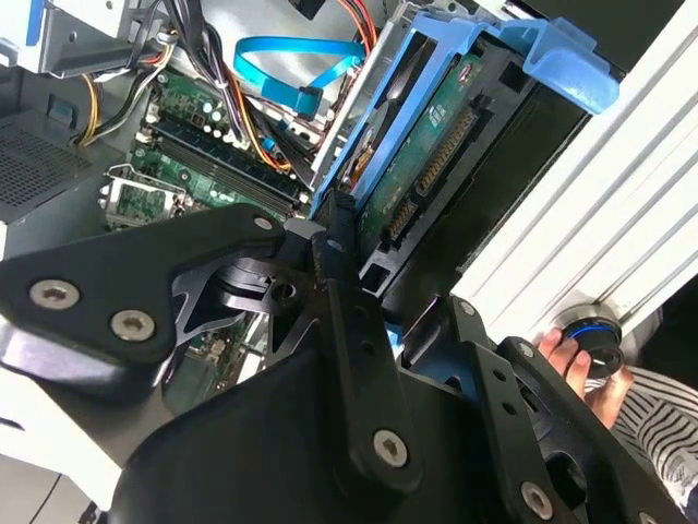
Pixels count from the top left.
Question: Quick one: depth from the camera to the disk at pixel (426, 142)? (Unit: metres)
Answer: 0.126

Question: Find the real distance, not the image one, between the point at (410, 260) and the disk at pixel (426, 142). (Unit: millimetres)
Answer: 35

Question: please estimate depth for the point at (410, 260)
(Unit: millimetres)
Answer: 132

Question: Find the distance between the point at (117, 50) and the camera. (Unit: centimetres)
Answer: 28.0

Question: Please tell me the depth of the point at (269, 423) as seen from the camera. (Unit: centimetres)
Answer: 6.6

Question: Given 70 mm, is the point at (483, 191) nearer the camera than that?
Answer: no

